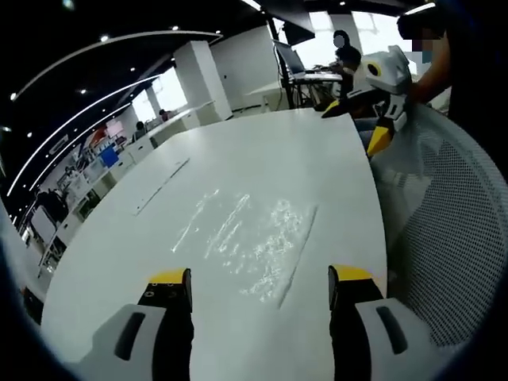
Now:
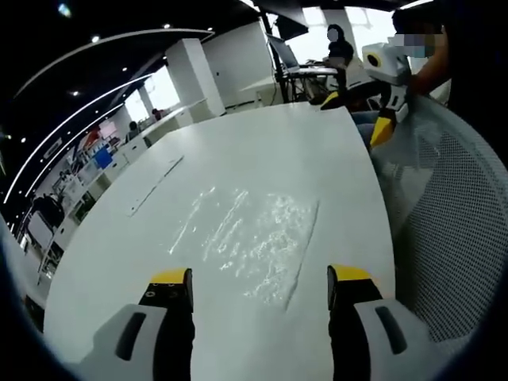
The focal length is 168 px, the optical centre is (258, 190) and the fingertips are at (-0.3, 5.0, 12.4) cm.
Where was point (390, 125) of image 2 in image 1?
[388, 133]
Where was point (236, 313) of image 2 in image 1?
[232, 309]
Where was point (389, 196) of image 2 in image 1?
[387, 202]
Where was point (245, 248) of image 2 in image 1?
[244, 249]
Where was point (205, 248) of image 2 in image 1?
[206, 247]
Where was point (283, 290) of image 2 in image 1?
[278, 289]
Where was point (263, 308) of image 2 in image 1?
[262, 306]
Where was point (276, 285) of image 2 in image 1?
[271, 285]
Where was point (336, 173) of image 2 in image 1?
[335, 179]
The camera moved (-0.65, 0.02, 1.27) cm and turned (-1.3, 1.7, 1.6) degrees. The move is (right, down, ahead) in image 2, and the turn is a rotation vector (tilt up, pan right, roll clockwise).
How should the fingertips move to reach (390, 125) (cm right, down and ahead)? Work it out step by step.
Same point in image 1: (388, 133)
Lens distortion: too large to triangulate
Depth by eye ≈ 16.0 cm
Right of the camera ≈ 17.8 cm
Down from the camera ≈ -8.7 cm
Offset = (right, down, depth) - fingertips = (17.8, -8.7, 16.0) - (-0.3, 5.0, 12.4) = (18.1, -13.7, 3.6) cm
Between the fingers? no
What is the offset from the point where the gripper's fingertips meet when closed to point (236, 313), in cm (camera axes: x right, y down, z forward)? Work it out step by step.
Same point in image 1: (232, 309)
Lens distortion: too large to triangulate
Depth by eye ≈ 15.7 cm
Right of the camera ≈ -2.6 cm
Down from the camera ≈ 14.4 cm
Offset = (right, down, depth) - fingertips = (-2.6, 14.4, 15.7) - (-0.3, 5.0, 12.4) = (-2.3, 9.4, 3.3) cm
Between the fingers? no
